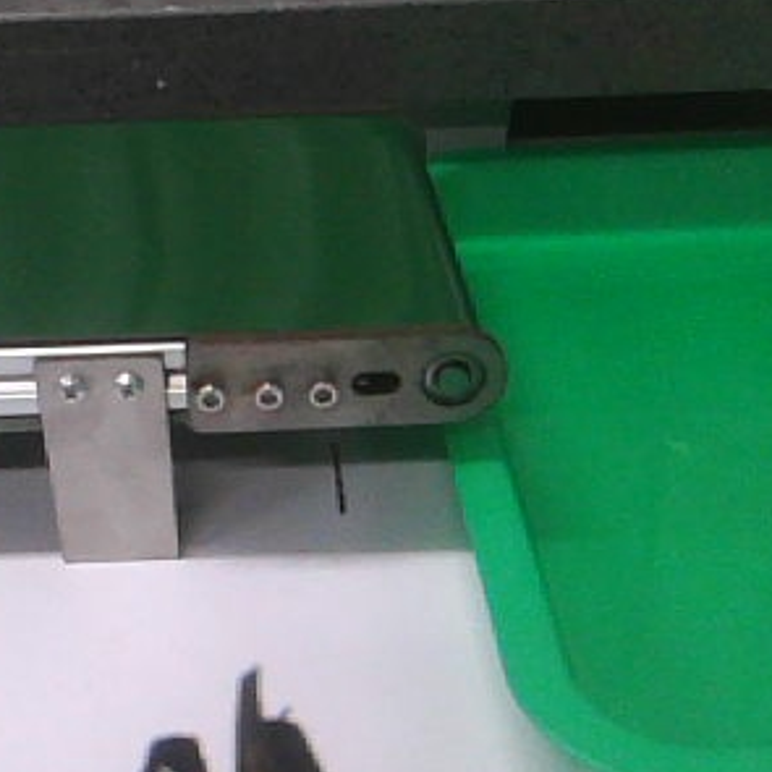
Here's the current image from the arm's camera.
**Question:** In image coordinates, is the green plastic tray near (x=718, y=639) located right or left of the metal bracket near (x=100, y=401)?
**Answer:** right

**Question:** Hey, in this wrist-cam shot, is the metal bracket down or up from the green plastic tray near (x=718, y=639)?
**Answer:** up

**Question:** Is the metal bracket wider than 1.8 cm across?
**Answer:** yes

